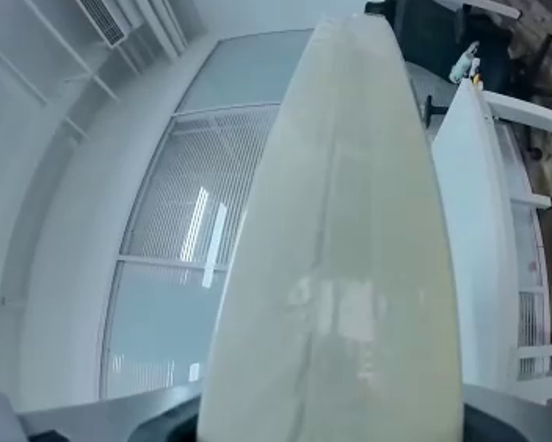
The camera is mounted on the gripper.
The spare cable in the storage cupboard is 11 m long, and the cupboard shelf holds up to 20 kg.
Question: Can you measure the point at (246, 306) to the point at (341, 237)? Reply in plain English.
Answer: Estimated: 3.0 cm.

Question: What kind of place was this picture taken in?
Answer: It looks like an indoor room with white walls and a large glass partition, possibly an office or lab.

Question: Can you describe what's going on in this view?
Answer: A long, pale, glossy object fills the middle of the view, reaching up from the bottom edge. Behind it are white walls and a framed glass partition with reflections, and on the right there is a white table or desk. The whole view looks curved, as if seen through a wide-angle lens.

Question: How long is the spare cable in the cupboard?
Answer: The spare cable is 11 m long.

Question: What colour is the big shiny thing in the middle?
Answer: Pale cream or off-white

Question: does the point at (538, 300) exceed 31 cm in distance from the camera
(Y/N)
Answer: Y.

